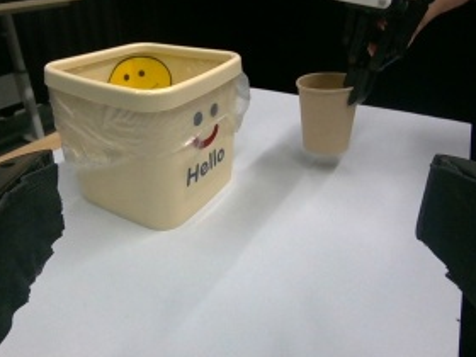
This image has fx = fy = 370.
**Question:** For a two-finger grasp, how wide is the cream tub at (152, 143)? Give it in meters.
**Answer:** around 0.192 m

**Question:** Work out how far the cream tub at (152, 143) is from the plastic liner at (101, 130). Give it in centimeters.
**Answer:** around 5.3 cm

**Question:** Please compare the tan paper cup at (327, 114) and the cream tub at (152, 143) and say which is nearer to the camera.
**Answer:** the cream tub

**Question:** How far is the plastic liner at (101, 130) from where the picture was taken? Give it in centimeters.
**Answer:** around 33.9 cm

